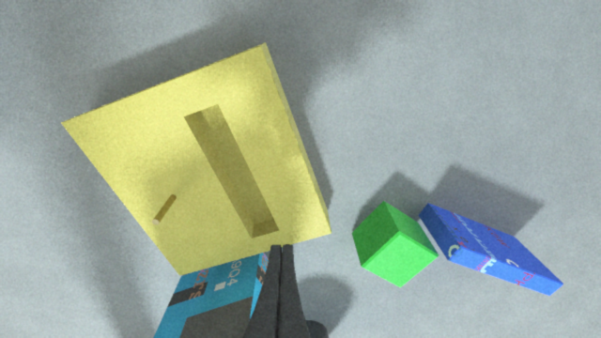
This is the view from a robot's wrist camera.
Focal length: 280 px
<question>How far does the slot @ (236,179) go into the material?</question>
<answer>1.6 cm</answer>
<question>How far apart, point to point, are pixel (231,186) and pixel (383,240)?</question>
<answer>11.3 cm</answer>
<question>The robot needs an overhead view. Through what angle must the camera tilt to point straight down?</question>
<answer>27°</answer>
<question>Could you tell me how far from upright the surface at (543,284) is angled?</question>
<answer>89°</answer>
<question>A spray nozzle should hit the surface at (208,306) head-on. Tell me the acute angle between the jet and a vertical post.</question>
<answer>90°</answer>
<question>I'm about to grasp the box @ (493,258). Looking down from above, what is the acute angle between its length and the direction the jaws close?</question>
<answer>24°</answer>
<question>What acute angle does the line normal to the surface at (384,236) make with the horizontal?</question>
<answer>0°</answer>
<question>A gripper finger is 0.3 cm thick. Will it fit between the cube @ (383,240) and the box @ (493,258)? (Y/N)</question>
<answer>Y</answer>
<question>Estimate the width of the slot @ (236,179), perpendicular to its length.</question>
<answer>2.2 cm</answer>
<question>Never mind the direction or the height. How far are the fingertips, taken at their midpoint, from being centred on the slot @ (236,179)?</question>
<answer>3.4 cm</answer>
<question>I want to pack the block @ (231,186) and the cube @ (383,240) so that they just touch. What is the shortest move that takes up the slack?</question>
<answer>2.9 cm</answer>
